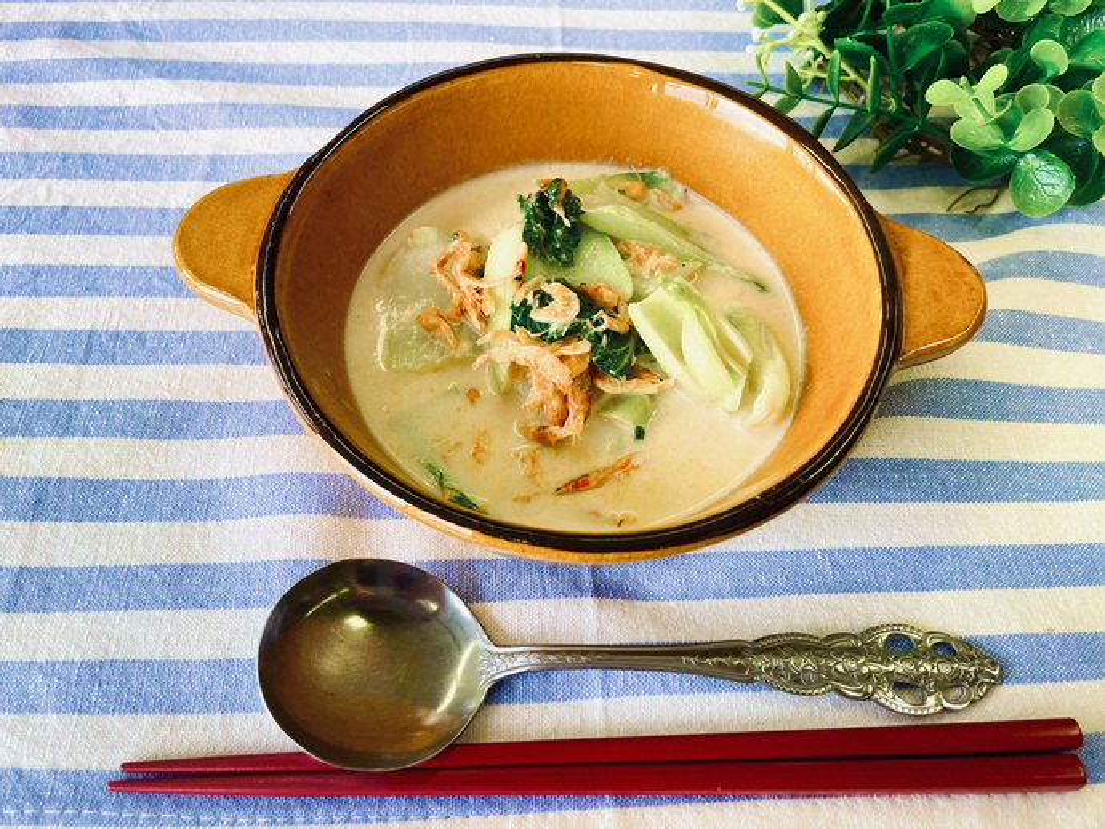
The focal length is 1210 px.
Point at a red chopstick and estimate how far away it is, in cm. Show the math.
Pixel: (684, 767)
Edge pixels: (116, 783), (1076, 759)
Apparent size = sqrt((1076 - 116)^2 + (783 - 759)^2) = 960 px
Actual size ≈ 22.0 cm
Distance from the camera = focal length * actual size / apparent size = 1210 * 22.0 / 960 = 27.7 cm
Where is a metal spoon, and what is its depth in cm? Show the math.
Pixel: (444, 661)
Edge pixels: (258, 661), (995, 668)
Apparent size = sqrt((995 - 258)^2 + (668 - 661)^2) = 737 px
Actual size ≈ 17.6 cm
Distance from the camera = focal length * actual size / apparent size = 1210 * 17.6 / 737 = 28.9 cm
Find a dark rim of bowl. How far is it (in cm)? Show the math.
Pixel: (564, 538)
Edge pixels: (257, 308), (886, 380)
Apparent size = sqrt((886 - 257)^2 + (380 - 308)^2) = 633 px
Actual size ≈ 14.4 cm
Distance from the camera = focal length * actual size / apparent size = 1210 * 14.4 / 633 = 27.5 cm
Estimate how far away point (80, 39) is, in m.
0.43
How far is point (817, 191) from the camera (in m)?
0.34
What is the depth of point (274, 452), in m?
0.33
